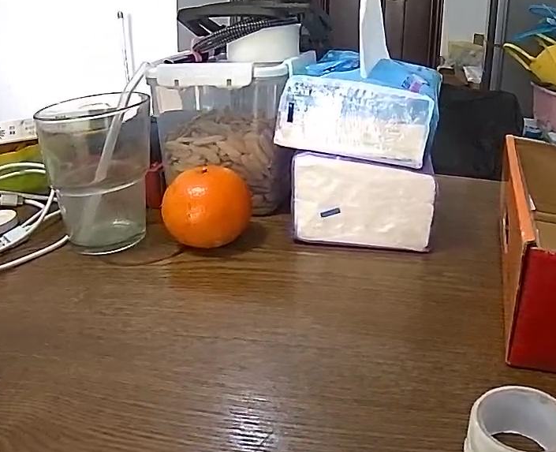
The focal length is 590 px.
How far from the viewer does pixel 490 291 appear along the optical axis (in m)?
0.356

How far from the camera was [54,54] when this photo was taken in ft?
8.767

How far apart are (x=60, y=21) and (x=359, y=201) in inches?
104.69

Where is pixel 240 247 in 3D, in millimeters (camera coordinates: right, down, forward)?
(-26, 15, 421)

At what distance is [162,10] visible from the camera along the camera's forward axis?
2510 millimetres

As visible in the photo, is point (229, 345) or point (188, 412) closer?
point (188, 412)

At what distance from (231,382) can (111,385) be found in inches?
2.44

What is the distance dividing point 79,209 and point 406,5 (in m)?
4.384

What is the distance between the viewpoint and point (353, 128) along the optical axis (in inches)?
15.12

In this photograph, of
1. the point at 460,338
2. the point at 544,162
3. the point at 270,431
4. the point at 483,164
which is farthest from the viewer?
the point at 483,164

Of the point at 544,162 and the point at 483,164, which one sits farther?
the point at 483,164

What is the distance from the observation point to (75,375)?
0.291m

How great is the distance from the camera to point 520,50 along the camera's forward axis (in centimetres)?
249.2

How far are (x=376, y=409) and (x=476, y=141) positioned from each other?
1.445m

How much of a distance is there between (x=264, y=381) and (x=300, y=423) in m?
0.035

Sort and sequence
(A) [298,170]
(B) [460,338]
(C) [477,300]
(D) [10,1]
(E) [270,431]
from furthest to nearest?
(D) [10,1] > (A) [298,170] > (C) [477,300] > (B) [460,338] > (E) [270,431]

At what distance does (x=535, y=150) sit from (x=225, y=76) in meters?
0.248

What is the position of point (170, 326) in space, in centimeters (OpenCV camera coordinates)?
(-6.1, 5.5, 32.9)

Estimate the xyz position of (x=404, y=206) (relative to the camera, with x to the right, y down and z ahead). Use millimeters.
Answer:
(85, -14, 395)

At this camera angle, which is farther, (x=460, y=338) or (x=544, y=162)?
(x=544, y=162)

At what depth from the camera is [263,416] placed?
0.258m

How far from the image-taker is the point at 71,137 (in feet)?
1.254

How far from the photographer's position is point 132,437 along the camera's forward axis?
24.7 cm
